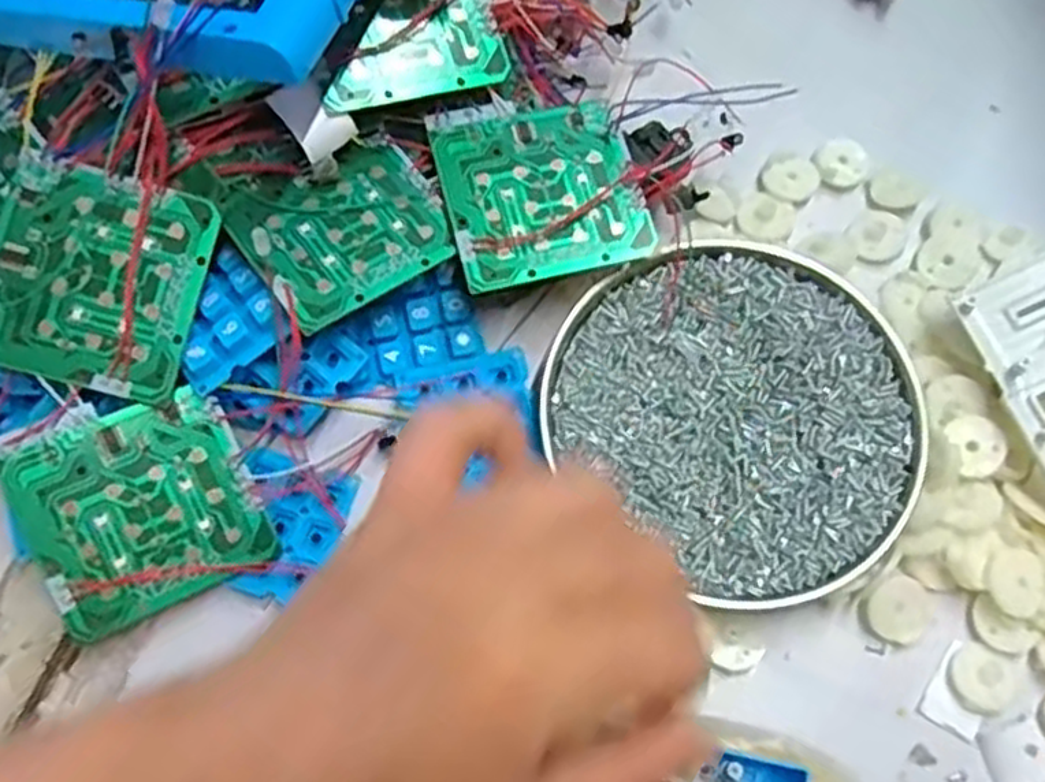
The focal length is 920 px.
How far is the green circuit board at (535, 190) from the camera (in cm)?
34.5
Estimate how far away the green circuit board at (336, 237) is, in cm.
32.8
